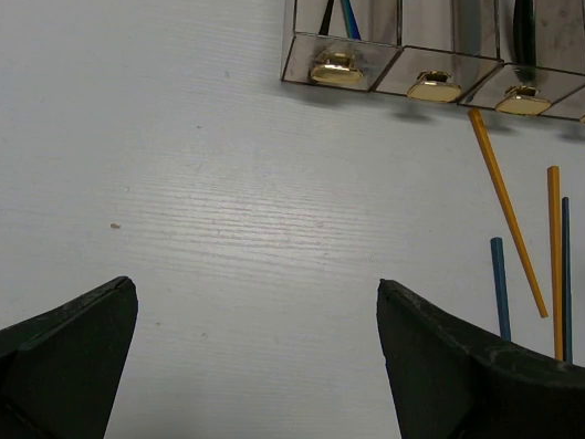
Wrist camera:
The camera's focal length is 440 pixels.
**Question:** I need the actual distance from the chopsticks @ <508, 212> to the spot at pixel <564, 180>, not the on-screen one. Report lengths in centimetres. Answer in JSON.
**Answer:** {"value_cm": 6.9}

**Question:** So how far is the spot at pixel <302, 250> from the spot at pixel <448, 294> in centimetres? Answer in JSON.
**Answer:** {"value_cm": 12.5}

**Question:** I'd like the distance from the camera to the spot at pixel <564, 180>. Report lengths in centimetres. Answer in JSON.
**Answer:** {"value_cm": 40.0}

**Question:** What's the depth to the spot at pixel <448, 294> in centimetres? Answer in JSON.
**Answer:** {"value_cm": 35.6}

**Question:** Would you say the chopsticks @ <508, 212> lies more than 70 centimeters from where the camera is? Answer in JSON.
**Answer:** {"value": false}

